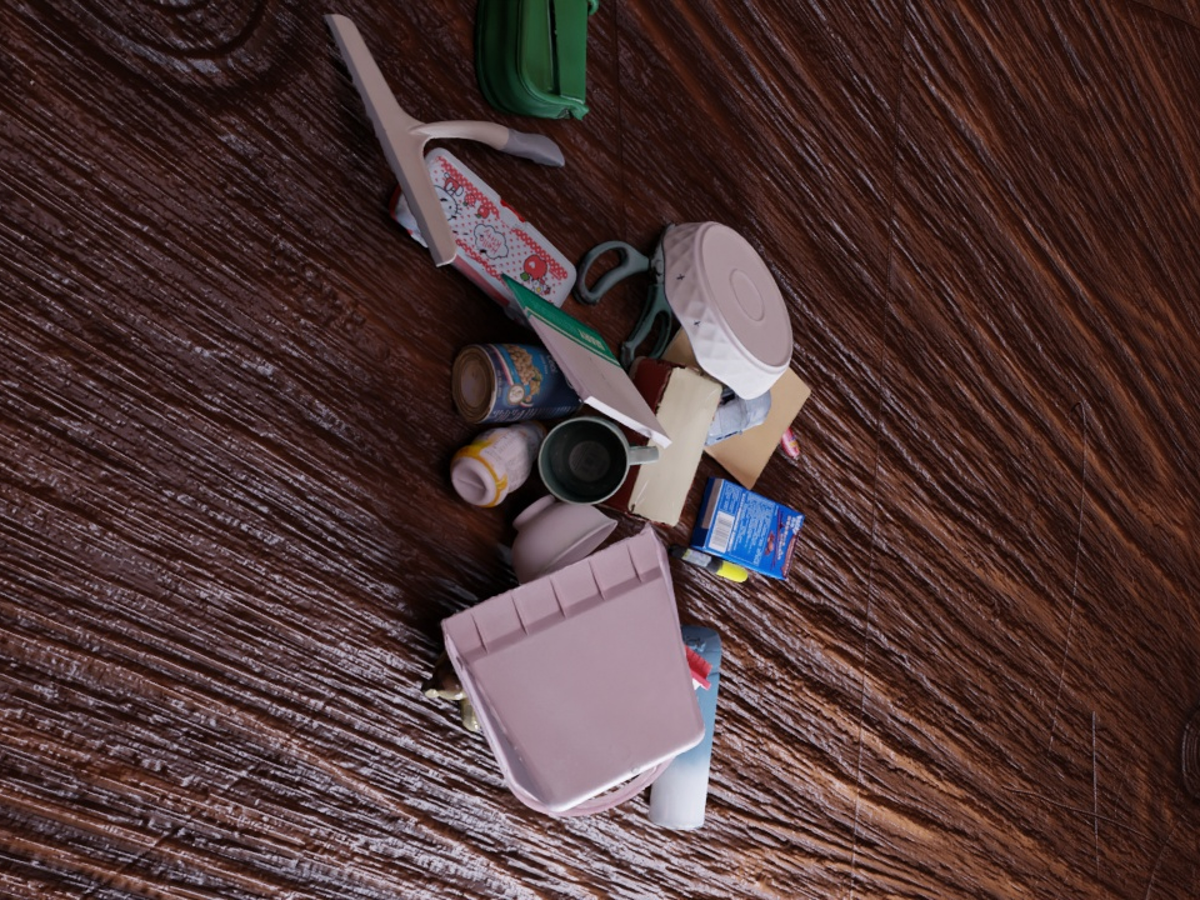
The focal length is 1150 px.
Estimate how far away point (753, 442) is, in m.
1.309
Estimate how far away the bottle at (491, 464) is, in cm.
109.7
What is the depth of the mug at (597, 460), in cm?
110.5
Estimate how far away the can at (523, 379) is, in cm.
109.3
